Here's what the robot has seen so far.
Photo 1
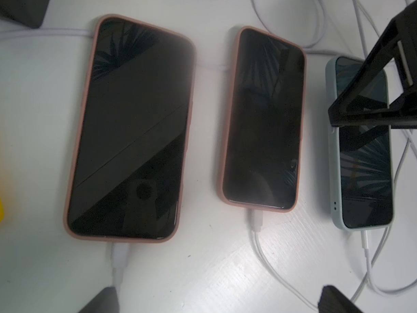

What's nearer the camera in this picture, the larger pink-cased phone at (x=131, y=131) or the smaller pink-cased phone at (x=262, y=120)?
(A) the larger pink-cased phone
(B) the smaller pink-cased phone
A
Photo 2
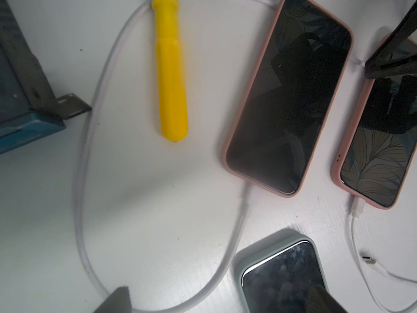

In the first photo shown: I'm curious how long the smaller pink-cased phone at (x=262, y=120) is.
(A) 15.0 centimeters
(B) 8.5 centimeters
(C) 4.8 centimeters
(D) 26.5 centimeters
A
